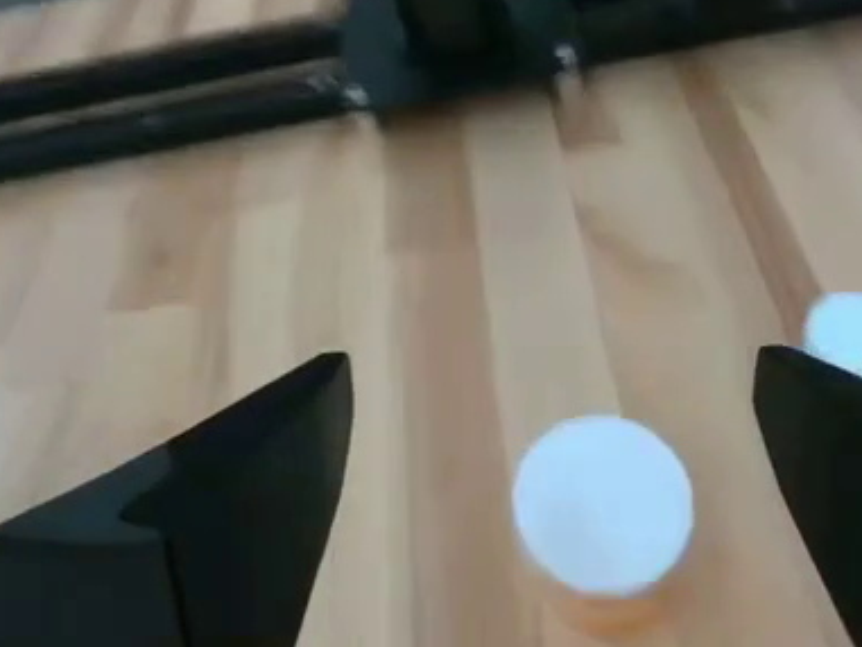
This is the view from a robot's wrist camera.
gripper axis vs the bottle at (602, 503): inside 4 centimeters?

Nope.

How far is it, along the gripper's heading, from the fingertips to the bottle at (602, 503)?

Roughly 2.1 inches.

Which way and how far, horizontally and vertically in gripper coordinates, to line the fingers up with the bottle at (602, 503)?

0.8 inches right, 2.6 inches down.

